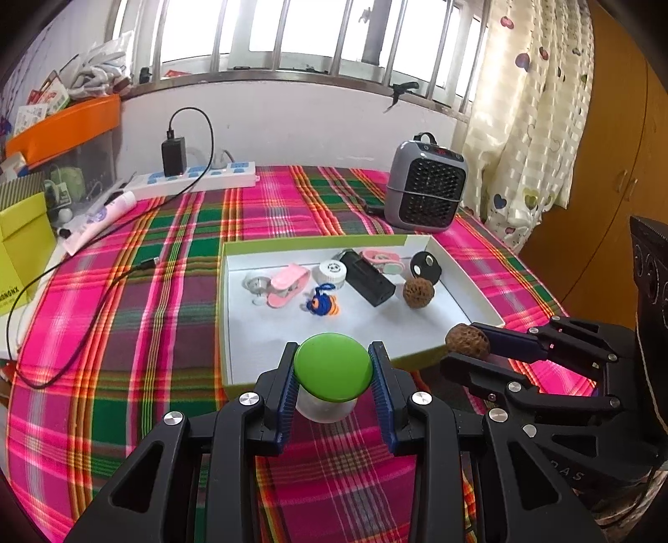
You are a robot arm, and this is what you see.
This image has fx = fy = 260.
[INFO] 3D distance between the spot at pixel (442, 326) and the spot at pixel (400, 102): 58.9cm
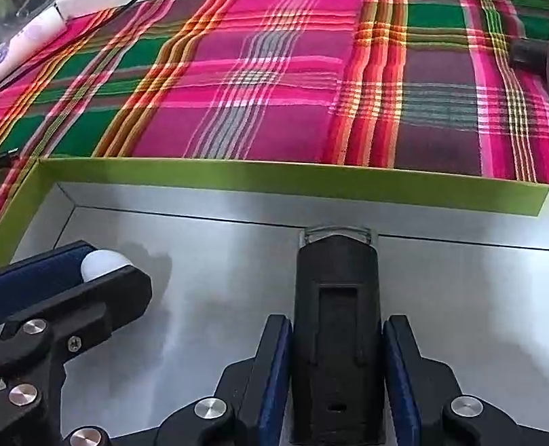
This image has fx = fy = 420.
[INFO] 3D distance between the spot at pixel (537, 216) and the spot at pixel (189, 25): 26.1cm
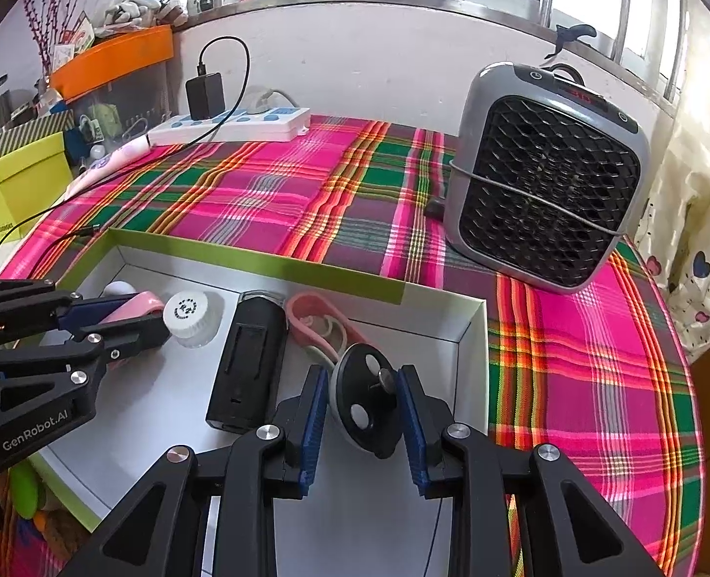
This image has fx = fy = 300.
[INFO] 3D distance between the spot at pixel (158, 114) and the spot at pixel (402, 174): 51.6cm
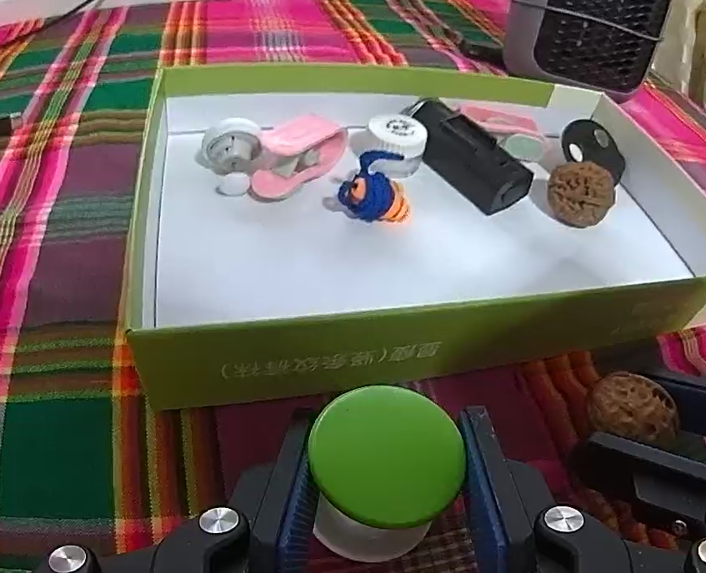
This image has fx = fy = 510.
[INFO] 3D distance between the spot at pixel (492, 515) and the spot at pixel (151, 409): 9.7cm
